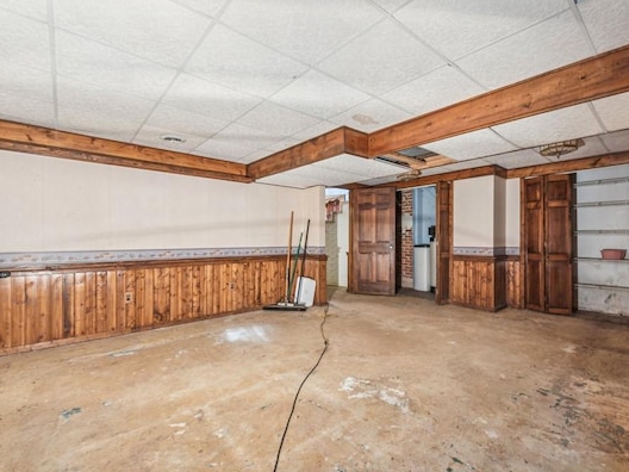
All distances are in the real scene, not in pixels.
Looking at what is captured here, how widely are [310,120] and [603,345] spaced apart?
13.0ft

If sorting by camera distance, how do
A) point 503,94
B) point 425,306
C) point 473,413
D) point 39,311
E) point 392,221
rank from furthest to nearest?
1. point 392,221
2. point 425,306
3. point 39,311
4. point 503,94
5. point 473,413

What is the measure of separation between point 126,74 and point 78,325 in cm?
290

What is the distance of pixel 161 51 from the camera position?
80.9 inches

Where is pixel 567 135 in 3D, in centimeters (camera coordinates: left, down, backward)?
(-257, -102, -298)

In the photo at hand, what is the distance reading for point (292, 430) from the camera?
6.13 ft

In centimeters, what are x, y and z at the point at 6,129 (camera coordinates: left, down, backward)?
(306, -107, -339)

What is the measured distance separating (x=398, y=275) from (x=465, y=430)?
5481 mm

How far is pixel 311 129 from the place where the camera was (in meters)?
3.39

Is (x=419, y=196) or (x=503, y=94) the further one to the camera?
(x=419, y=196)

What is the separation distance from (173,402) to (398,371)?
1.76m

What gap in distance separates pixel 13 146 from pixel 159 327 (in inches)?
97.9

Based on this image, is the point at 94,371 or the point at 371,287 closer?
the point at 94,371

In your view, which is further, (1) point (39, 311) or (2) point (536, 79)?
(1) point (39, 311)

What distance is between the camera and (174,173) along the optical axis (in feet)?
14.8

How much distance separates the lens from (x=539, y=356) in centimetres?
287

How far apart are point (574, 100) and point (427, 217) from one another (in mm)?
5112

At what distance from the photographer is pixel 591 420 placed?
185 centimetres

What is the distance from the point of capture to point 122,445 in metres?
1.83

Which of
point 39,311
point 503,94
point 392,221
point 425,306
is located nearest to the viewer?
point 503,94

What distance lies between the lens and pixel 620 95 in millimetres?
2079

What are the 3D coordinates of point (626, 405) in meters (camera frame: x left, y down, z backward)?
(-2.17, 1.18, -1.99)

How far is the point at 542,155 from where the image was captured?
4068mm
